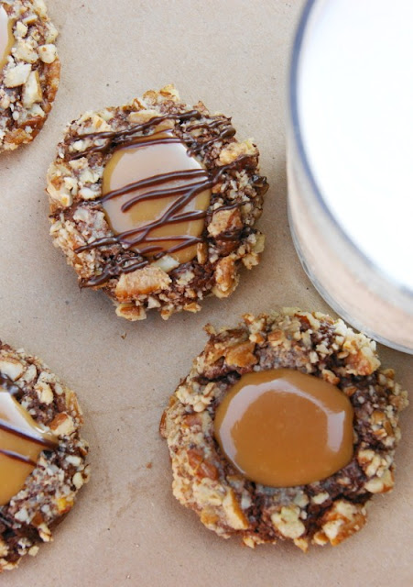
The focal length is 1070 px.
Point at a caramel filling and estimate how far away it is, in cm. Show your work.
Pixel: (285, 427)
Edges: (215, 418), (351, 437)
Size in the image = √((351 − 215)² + (437 − 418)²) = 137 px
Real size ≈ 3.1 cm
Distance = focal length × real size / size in the image = 1070 × 3.1 / 137 = 24.2 cm
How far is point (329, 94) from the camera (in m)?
0.20
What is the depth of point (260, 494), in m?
0.24
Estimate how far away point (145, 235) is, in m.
0.25
